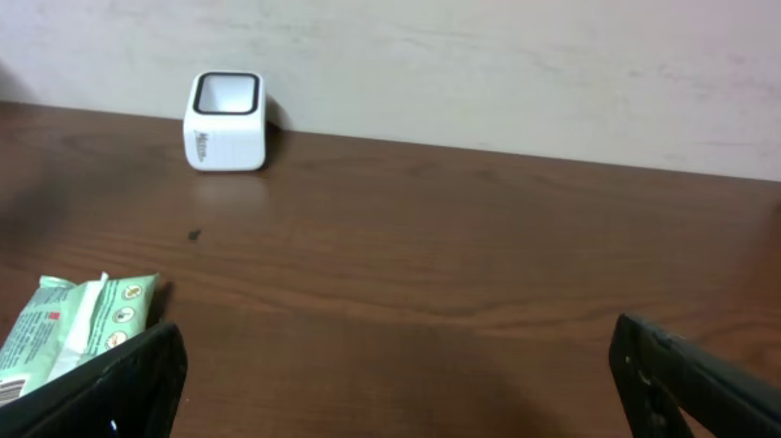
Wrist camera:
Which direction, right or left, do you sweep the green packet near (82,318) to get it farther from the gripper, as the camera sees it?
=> Left
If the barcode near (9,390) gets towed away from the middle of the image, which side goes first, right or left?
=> Left
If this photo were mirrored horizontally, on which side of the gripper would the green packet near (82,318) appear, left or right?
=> Right
